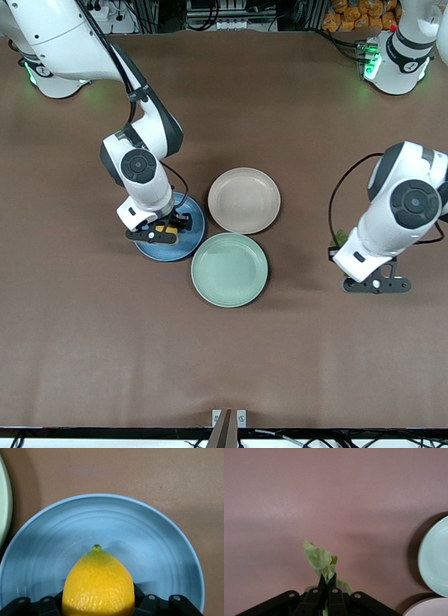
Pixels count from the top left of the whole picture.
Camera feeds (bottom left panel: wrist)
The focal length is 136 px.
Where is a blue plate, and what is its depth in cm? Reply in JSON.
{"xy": [164, 550], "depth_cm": 13.6}
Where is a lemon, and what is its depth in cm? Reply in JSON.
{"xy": [98, 586], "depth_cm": 9.3}
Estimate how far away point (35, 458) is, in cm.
14.2
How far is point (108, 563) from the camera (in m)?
0.108
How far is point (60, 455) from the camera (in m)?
0.142
